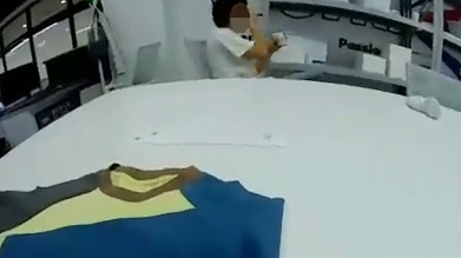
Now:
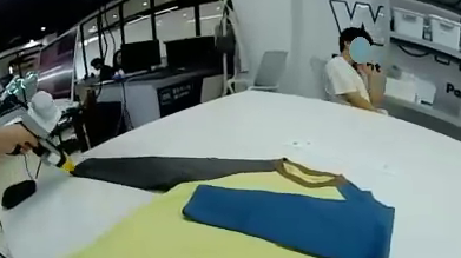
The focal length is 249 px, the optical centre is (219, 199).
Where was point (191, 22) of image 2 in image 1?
[69, 35]
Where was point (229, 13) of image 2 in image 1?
[99, 16]
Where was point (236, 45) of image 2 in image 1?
[109, 48]
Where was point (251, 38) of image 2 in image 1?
[125, 37]
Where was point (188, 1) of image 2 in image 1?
[64, 14]
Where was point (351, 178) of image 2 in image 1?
[211, 168]
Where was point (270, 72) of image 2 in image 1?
[146, 67]
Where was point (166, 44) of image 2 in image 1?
[46, 64]
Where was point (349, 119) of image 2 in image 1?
[221, 92]
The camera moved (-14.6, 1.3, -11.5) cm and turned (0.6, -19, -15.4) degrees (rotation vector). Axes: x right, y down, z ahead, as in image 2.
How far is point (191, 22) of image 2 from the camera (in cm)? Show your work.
Match in image 1: (69, 35)
Lens distortion: too large to triangulate
Estimated depth ≈ 313.7 cm
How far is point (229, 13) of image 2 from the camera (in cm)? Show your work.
Match in image 1: (99, 16)
Lens distortion: too large to triangulate
Estimated depth ≈ 206.9 cm
